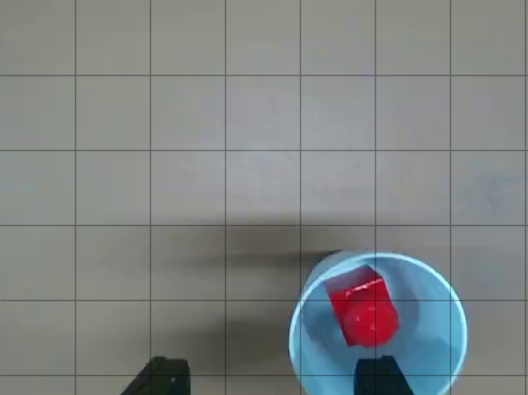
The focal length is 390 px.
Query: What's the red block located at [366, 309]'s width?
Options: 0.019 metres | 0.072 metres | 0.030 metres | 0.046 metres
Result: 0.030 metres
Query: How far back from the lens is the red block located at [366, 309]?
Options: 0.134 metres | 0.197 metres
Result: 0.197 metres
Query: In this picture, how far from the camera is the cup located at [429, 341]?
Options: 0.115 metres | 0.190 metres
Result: 0.190 metres
